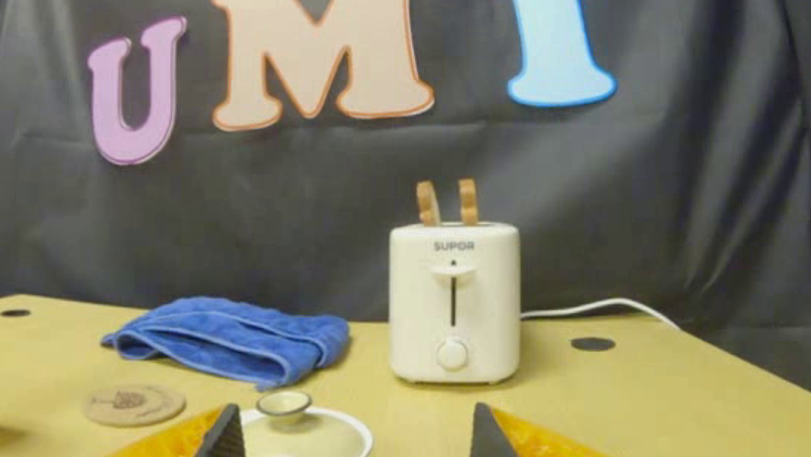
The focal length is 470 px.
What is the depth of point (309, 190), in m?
0.848
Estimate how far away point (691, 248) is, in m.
0.696
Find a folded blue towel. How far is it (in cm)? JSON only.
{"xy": [232, 339], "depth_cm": 53.5}
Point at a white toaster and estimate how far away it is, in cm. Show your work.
Location: (454, 318)
Edges: (389, 302), (519, 302)
Size in pixels = 519 - 389 = 130 px
Actual size ~ 13.7 cm
Distance from the camera = focal length * actual size / size in pixels = 470 * 13.7 / 130 = 49.5 cm
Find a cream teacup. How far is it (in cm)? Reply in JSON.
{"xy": [301, 447], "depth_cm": 22.2}
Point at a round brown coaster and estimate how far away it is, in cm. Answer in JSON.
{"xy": [135, 404], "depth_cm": 39.1}
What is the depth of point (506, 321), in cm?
46.9
